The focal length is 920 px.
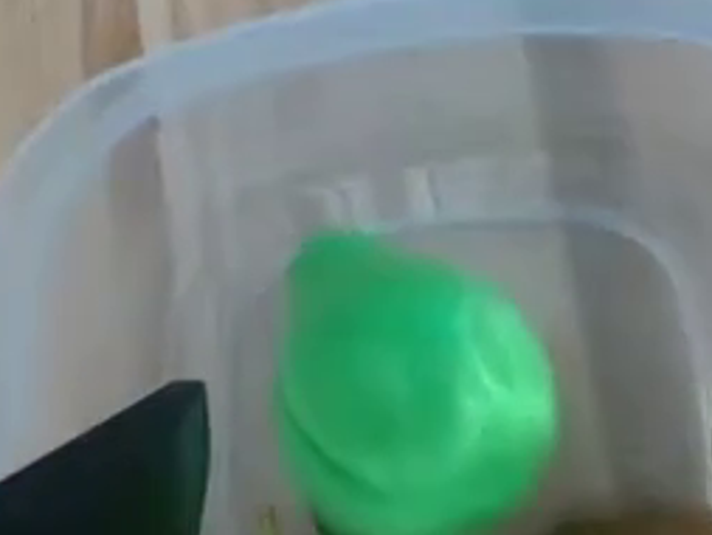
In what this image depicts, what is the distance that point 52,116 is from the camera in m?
0.219

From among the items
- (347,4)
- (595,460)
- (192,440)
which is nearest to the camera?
(192,440)

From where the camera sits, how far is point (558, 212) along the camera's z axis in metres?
0.193

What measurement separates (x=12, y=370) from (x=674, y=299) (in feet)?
0.489

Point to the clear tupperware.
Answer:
(32, 235)

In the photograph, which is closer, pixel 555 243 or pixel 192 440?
pixel 192 440

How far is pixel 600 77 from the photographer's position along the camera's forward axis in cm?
19.5

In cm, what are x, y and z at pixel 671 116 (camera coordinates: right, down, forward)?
(6.7, -3.2, 19.1)

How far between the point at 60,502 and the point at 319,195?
0.135m

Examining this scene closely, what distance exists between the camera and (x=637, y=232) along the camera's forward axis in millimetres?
190

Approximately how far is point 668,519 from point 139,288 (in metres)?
0.124

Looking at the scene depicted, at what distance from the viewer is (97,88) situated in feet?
0.714

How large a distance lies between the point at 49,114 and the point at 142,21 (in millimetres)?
31

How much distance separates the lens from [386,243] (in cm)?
20.0

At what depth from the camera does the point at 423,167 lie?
7.87 inches

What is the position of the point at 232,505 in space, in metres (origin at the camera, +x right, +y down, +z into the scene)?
(-0.027, 0.052, 0.200)

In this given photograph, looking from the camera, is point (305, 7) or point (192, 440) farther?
point (305, 7)

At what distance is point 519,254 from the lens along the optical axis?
19.4 centimetres
